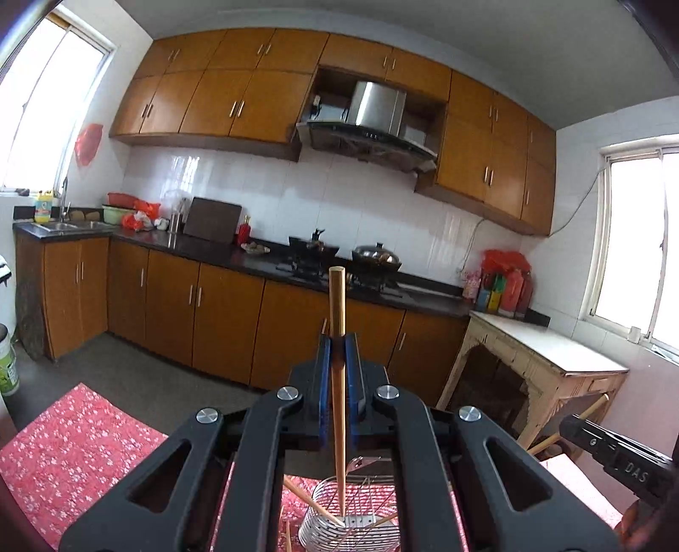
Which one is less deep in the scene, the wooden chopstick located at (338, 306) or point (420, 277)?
The nearer one is the wooden chopstick located at (338, 306).
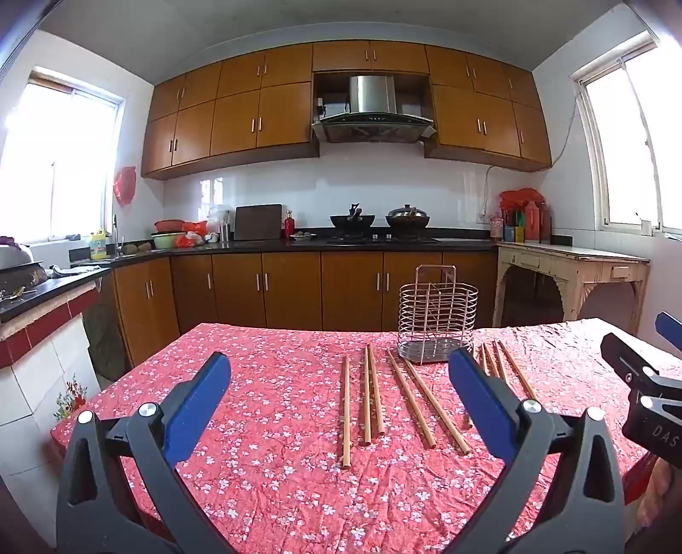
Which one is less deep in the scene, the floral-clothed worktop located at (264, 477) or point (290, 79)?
The nearer one is the floral-clothed worktop located at (264, 477).
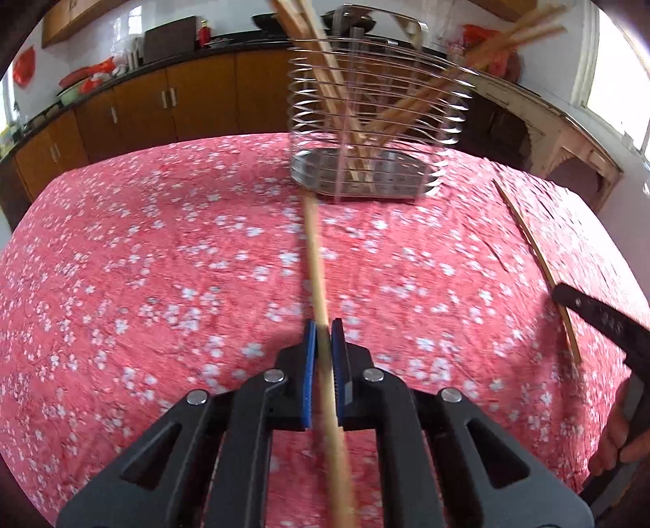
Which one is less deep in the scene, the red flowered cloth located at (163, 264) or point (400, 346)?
The nearer one is point (400, 346).
